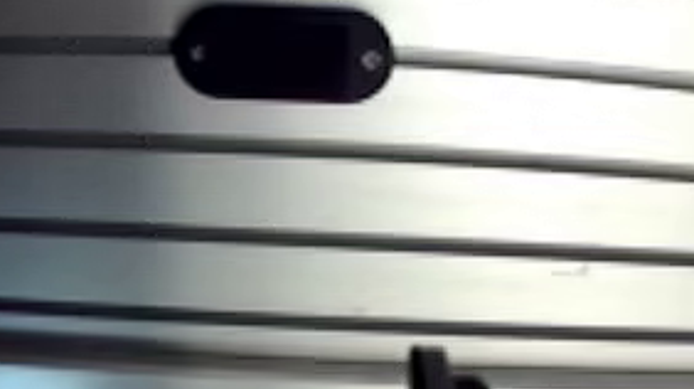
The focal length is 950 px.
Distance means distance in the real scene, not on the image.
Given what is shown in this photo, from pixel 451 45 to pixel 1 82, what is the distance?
0.744 feet

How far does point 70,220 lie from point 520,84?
0.798ft

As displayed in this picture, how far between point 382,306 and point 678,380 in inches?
7.25

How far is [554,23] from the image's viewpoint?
0.449 m

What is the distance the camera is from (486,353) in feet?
1.715

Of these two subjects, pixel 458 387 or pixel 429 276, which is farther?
pixel 429 276

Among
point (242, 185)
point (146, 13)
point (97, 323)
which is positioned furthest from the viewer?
point (97, 323)

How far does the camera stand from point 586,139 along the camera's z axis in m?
0.473

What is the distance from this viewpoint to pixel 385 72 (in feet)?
1.467

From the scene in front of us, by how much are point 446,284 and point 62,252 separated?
8.20 inches

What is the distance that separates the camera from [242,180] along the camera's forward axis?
1.576ft

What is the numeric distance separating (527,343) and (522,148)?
11.7cm

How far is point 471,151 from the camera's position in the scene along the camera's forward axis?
479 millimetres

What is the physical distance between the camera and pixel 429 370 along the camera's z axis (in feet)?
0.500

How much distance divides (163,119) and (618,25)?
9.09 inches

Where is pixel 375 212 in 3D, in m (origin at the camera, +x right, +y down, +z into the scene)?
(0.015, 0.010, 0.488)

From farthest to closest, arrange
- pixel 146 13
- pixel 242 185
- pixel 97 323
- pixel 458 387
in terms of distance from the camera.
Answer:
pixel 97 323 → pixel 242 185 → pixel 146 13 → pixel 458 387

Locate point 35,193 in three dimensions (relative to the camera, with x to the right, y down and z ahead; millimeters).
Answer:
(-164, -2, 481)

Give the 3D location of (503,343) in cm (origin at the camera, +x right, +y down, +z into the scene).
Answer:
(8.8, 8.3, 52.1)

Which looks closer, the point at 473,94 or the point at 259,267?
the point at 473,94

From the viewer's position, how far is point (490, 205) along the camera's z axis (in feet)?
1.598

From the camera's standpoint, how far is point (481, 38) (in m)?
0.452
